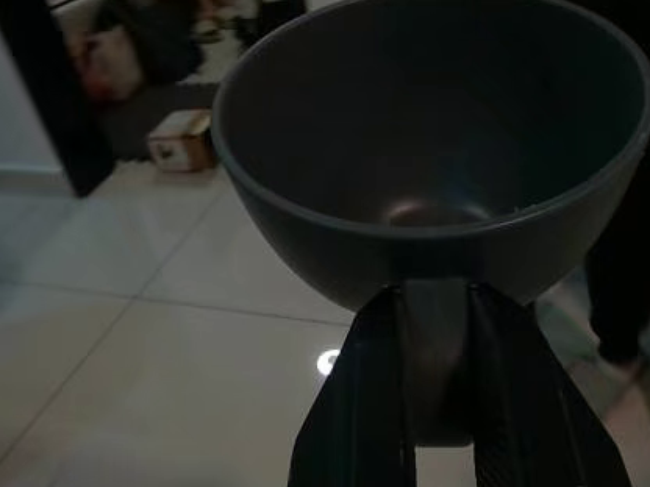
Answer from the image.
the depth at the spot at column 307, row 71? approximately 14.7 cm
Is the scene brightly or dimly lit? The scene is dimly lit.
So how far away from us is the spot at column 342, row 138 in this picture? approximately 16.1 cm
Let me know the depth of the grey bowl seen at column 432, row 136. approximately 16.8 cm
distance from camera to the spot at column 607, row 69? approximately 11.9 cm
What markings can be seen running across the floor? Thin dark straight lines run across it between the pale tiles.
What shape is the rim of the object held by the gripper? The rim is round, and looks oval from this angle.
